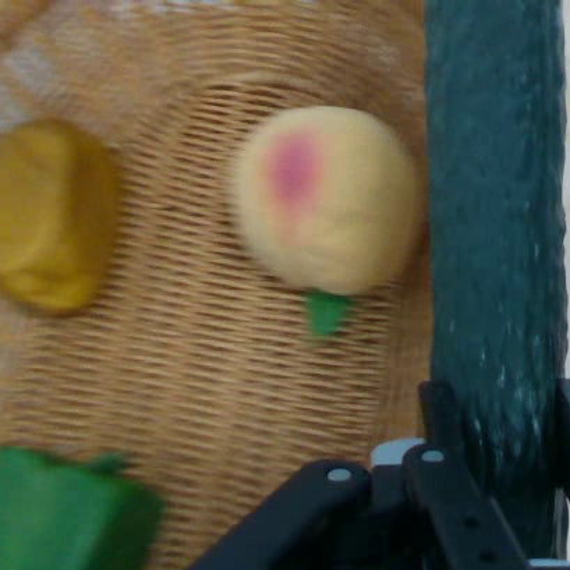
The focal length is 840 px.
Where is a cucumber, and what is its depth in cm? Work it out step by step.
Location: (496, 80)
Endpoints: (434, 279), (565, 277)
Size in the image = √((565 − 434)² + (279 − 277)²) = 131 px
Actual size ≈ 3.0 cm
Depth = focal length × actual size / size in the image = 840 × 3.0 / 131 = 19.2 cm
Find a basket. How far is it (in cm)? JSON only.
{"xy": [193, 372], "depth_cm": 38.5}
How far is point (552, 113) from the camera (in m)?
0.193
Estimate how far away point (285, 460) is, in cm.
36.5
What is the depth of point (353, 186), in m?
0.323
